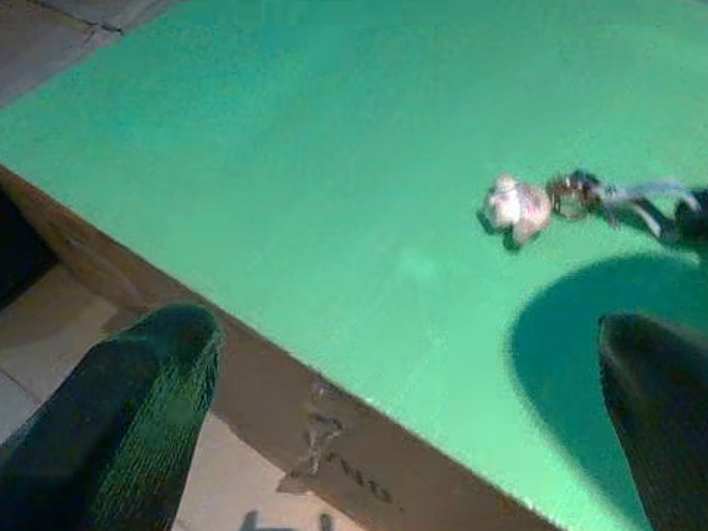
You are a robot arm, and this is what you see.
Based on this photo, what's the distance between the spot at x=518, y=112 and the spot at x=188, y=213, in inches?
9.3 in
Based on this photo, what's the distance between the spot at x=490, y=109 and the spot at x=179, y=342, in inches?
15.0 in
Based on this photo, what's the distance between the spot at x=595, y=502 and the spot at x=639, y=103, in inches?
11.4 in
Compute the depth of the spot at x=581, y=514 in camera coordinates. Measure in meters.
0.256 m
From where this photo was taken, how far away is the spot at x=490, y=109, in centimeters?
42.5 cm
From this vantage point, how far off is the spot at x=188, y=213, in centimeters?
37.6 cm
